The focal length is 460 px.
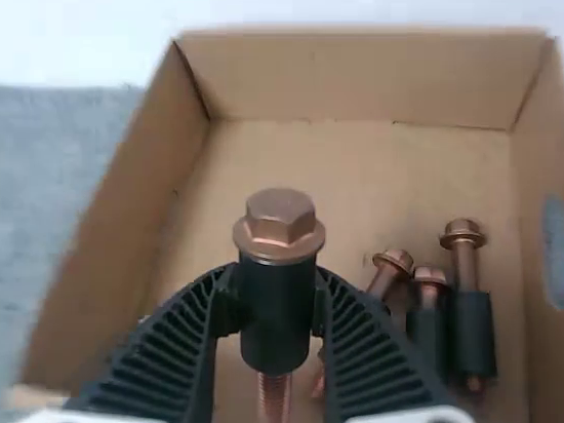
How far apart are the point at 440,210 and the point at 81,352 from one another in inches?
7.37

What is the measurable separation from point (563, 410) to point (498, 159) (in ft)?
0.468

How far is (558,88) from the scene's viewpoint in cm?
20.9

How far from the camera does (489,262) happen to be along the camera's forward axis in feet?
0.755

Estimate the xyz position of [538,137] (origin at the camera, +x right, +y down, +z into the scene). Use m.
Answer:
(0.126, -0.036, 0.222)

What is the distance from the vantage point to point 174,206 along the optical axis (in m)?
0.264

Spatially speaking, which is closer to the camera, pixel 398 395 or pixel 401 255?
pixel 398 395

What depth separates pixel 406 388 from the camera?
88 millimetres

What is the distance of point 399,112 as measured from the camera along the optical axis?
27.4 centimetres

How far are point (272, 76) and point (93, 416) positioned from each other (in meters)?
0.223

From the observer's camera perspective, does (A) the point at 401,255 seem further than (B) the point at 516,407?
Yes

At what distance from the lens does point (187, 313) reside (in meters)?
0.107

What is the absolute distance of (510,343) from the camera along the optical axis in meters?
0.209

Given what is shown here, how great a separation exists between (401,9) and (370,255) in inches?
5.54

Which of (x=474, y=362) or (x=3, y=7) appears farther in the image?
(x=3, y=7)

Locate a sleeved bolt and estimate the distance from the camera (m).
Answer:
[279,232], 0.106 m

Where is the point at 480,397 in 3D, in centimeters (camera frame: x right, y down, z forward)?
(8.6, 8.0, 19.9)

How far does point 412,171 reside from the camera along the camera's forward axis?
0.876ft
